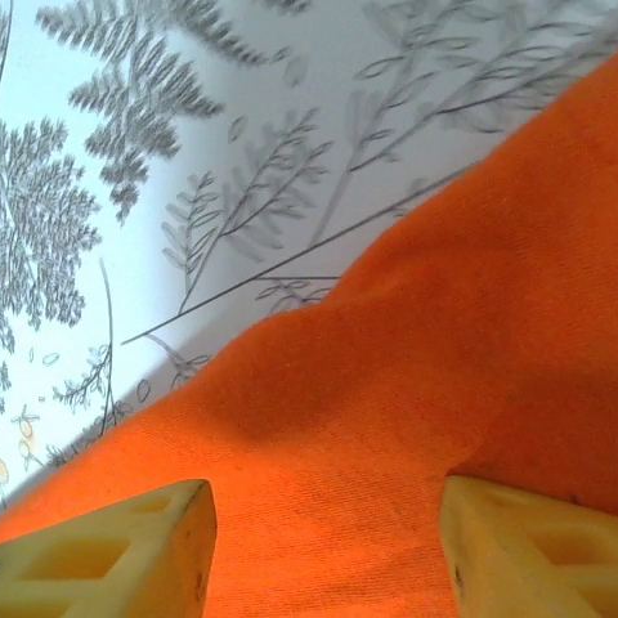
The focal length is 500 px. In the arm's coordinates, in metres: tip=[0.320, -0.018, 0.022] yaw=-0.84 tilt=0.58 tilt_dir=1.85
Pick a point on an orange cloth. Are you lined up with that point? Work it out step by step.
Orange cloth: at (531, 335)
Spot straight below the gripper: (347, 483)
Error right in the image ≈ 0.032 m
Error up in the image ≈ 0.033 m
Image right, in the arm's axes = (cos(yaw), sin(yaw)) = (cos(-0.84), sin(-0.84)) = (0.667, -0.745)
Image up, in the arm's axes = (-sin(yaw), cos(yaw)) = (0.745, 0.667)
Move = error right × image right + error up × image up = 0.032 × (0.667, -0.745) + 0.033 × (0.745, 0.667) = (0.046, -0.002) m
Goal = tip + move = (0.320, -0.018) + (0.046, -0.002) = (0.366, -0.020) m
Length of the move = √(0.046² + (-0.002)²) = 0.046 m
Lined up (within 0.02 m)? 0.046 ≥ 0.02, so no
